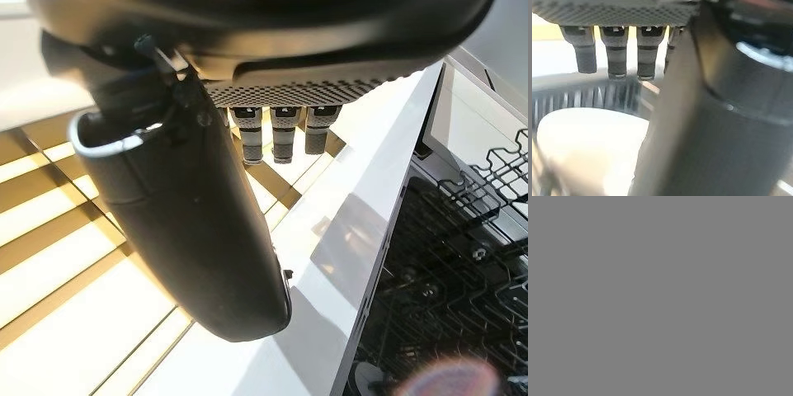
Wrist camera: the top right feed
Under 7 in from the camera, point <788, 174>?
No
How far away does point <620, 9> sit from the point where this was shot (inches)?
Approximately 2.6 in
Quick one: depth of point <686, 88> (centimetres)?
Approximately 5.8 cm
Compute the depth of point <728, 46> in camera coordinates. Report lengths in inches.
Approximately 2.0 in
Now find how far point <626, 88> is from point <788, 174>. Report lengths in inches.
Approximately 9.9 in
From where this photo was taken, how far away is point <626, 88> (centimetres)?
Approximately 39.4 cm
